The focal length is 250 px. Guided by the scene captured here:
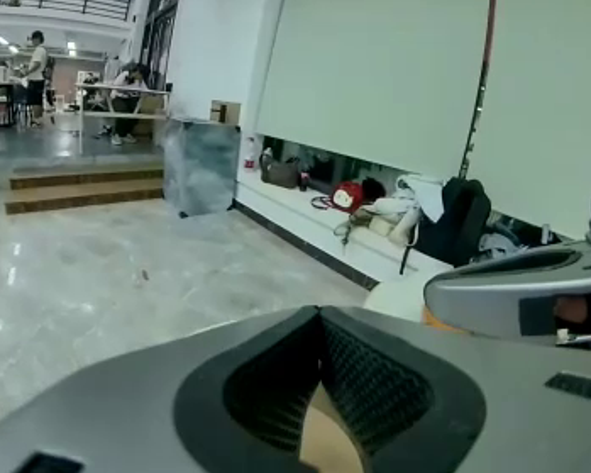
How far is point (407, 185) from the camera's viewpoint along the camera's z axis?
131.5 centimetres

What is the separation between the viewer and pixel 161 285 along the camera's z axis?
51.74 inches

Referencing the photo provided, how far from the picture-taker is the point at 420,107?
1.264 m

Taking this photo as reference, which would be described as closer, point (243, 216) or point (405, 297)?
point (405, 297)

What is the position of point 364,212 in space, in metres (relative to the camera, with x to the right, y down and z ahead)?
(0.397, -0.129, 1.426)

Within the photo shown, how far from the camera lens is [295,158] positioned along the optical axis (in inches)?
77.15

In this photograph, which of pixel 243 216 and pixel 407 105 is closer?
pixel 407 105

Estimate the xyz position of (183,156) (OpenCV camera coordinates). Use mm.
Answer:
(-870, -586, 1822)

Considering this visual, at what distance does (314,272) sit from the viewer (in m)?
1.685

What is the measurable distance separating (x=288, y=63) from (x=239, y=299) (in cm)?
180.5

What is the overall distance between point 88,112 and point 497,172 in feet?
12.115

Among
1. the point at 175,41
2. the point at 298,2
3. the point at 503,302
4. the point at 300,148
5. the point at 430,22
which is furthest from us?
the point at 175,41

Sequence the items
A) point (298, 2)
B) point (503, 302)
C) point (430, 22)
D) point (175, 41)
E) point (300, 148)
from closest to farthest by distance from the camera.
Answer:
point (503, 302) → point (430, 22) → point (298, 2) → point (300, 148) → point (175, 41)

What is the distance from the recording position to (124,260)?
1416 mm

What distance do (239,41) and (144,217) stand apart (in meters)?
1.774

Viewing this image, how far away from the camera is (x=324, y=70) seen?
1.599 m

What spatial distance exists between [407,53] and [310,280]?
1.533m

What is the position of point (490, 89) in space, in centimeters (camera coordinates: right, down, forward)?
(103.4, -73.6, 97.8)

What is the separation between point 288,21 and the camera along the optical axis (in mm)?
1680

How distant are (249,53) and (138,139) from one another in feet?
7.614

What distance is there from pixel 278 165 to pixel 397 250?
43.79 inches

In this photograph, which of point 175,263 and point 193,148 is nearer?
point 175,263

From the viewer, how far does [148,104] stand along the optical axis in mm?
2938
